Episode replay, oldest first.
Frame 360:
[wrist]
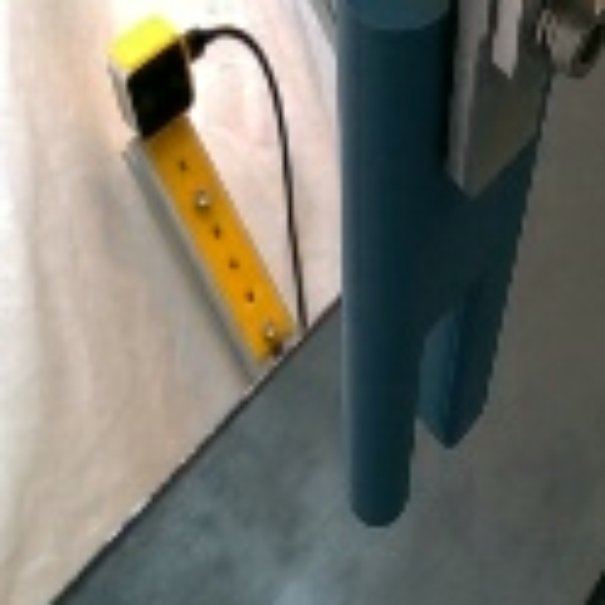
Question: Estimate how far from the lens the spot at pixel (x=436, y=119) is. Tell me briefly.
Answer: Roughly 12.7 centimeters.

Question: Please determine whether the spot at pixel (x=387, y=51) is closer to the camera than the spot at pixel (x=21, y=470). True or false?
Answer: True.

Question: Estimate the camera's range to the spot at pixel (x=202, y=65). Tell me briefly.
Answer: 56.4 centimeters.

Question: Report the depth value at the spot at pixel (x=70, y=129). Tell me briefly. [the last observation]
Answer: Close to 52.4 centimeters.

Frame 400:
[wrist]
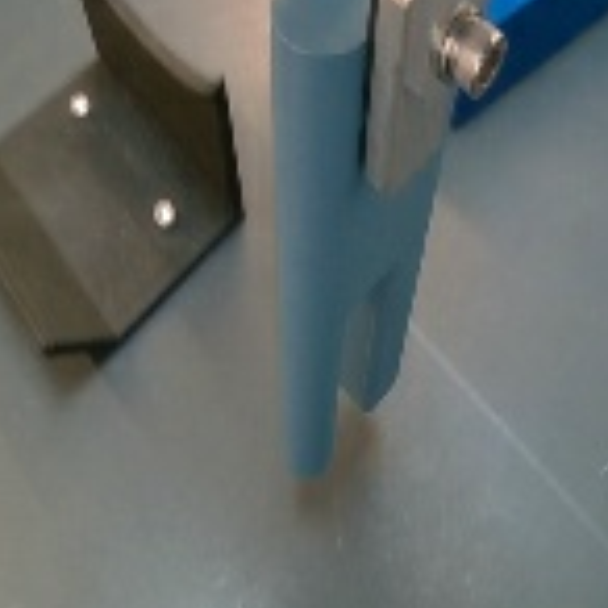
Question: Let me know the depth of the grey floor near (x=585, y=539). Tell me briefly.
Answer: About 26.6 centimeters from the camera.

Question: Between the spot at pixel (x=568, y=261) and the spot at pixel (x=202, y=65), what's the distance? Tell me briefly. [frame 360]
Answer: Straight line: 28.1 centimeters.

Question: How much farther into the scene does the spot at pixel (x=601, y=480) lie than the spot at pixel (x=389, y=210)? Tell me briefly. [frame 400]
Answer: By about 10.7 centimeters.

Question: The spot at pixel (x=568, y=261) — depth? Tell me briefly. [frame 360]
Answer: Around 48.7 centimeters.

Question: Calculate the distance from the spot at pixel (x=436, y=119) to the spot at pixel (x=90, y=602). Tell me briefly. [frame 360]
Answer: Close to 34.9 centimeters.

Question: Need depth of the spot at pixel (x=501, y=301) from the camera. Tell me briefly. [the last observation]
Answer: The depth is 30.7 centimeters.

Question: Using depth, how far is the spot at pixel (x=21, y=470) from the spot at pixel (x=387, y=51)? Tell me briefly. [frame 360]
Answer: ~41.9 centimeters

